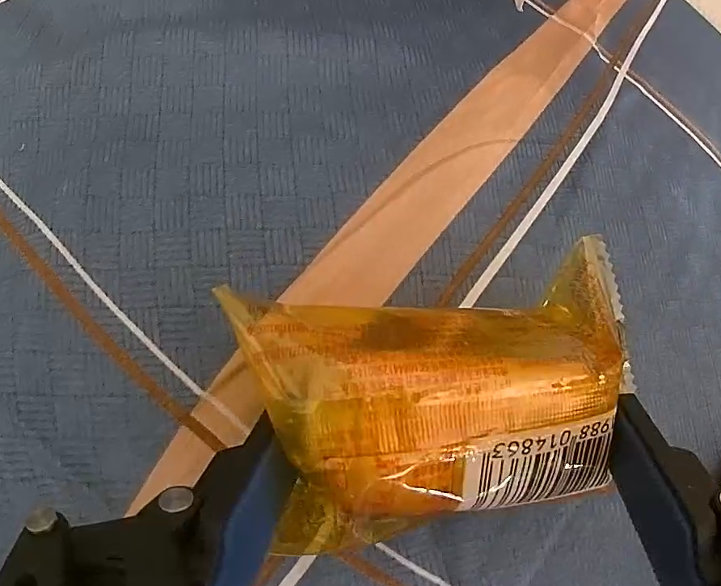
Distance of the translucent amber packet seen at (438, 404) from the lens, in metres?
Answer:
about 0.095 metres
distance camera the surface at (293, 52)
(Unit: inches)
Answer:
about 6.4 inches
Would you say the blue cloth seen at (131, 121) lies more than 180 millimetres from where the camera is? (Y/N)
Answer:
N
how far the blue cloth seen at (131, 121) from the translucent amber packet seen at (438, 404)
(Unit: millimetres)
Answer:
about 127 millimetres
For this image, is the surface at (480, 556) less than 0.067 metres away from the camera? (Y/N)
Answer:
N
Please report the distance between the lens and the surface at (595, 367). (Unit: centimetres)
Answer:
about 9.7 centimetres
